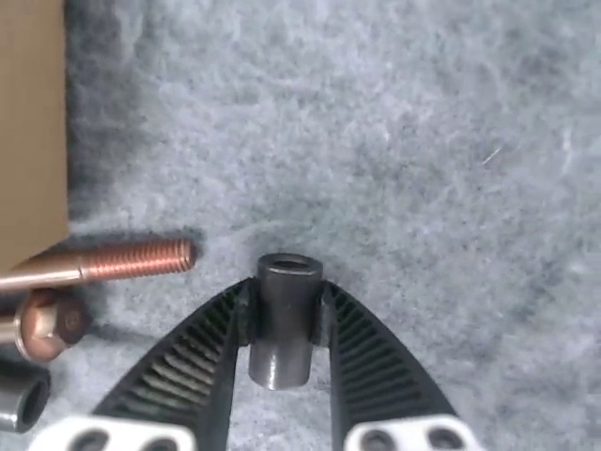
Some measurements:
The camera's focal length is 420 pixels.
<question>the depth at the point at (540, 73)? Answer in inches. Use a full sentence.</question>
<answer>In this image, the depth of the point at (540, 73) is roughly 4.5 inches.</answer>
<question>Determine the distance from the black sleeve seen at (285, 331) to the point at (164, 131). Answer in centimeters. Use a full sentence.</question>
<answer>The segment joining the black sleeve seen at (285, 331) and the point at (164, 131) has a length of 6.5 centimeters.</answer>
